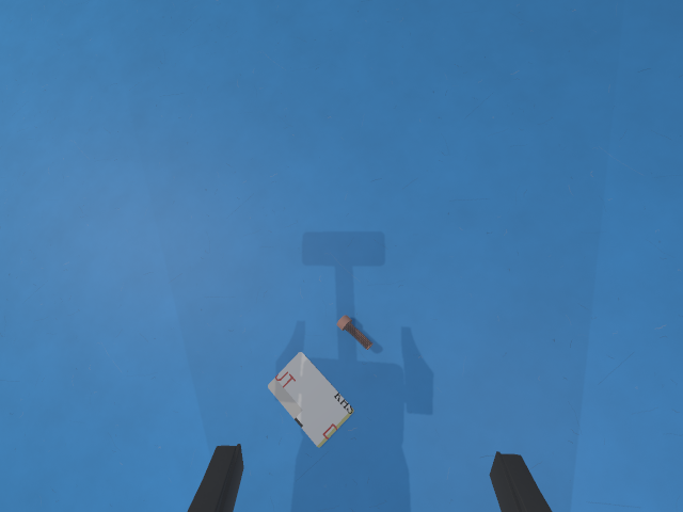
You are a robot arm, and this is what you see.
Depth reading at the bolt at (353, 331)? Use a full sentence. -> Along the camera's viewing axis, the bolt at (353, 331) is 43.0 cm out.
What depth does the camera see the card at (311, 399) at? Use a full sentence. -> Relative to the camera, the card at (311, 399) sits at a depth of 43.4 cm.
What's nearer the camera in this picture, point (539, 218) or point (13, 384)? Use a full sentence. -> Between point (539, 218) and point (13, 384), the one that comes first in depth is point (539, 218).
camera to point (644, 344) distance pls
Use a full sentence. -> As far as I can tell, point (644, 344) is 37.9 cm from the camera.
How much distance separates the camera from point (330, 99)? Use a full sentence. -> Seen from the camera, point (330, 99) lies at a depth of 52.0 cm.
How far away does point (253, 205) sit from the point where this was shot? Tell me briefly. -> Point (253, 205) is at a depth of 50.7 cm.
